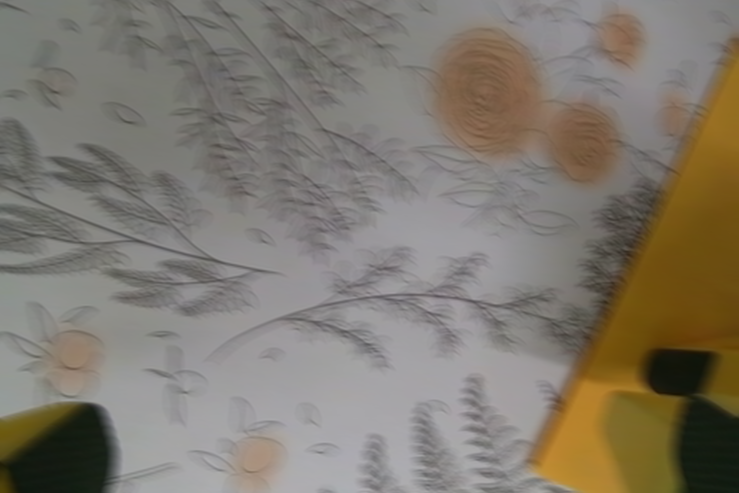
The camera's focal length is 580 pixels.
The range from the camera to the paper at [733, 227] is twenty-three centimetres.
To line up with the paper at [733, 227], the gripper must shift right.
